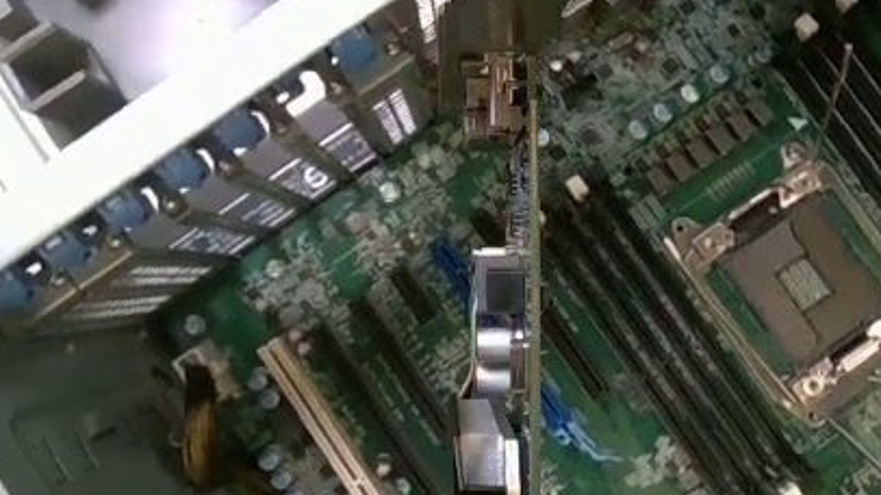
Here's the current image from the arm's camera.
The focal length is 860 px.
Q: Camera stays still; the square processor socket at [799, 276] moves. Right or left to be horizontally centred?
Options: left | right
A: left
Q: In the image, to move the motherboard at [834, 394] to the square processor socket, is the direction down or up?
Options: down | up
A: up
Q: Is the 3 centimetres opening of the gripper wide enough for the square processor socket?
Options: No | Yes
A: No
